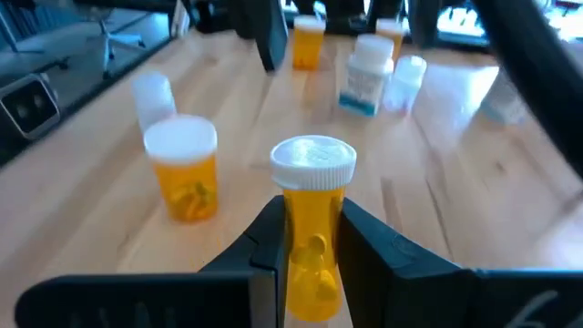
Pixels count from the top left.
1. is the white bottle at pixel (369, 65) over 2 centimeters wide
yes
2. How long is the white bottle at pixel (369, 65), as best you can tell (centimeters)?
8.6 centimeters
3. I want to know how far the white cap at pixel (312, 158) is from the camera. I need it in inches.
3.2 inches
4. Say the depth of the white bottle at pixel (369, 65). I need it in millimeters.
309 millimeters
